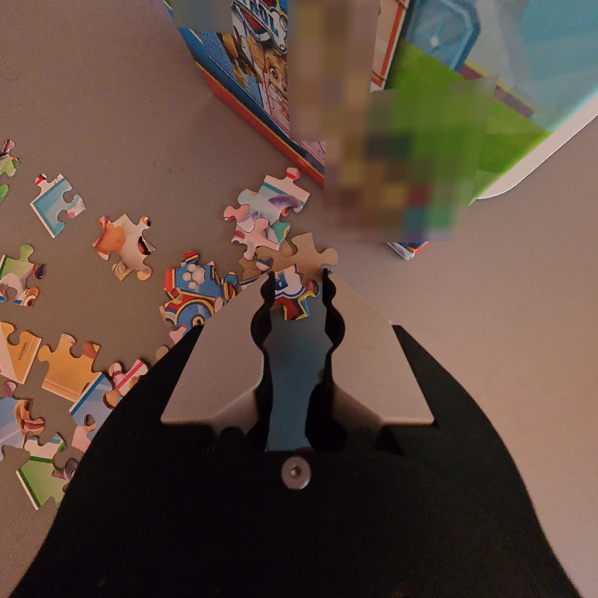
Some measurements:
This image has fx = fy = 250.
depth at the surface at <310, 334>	15.3cm
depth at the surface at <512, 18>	4.0cm
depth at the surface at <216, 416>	6.3cm
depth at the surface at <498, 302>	14.0cm
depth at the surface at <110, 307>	17.4cm
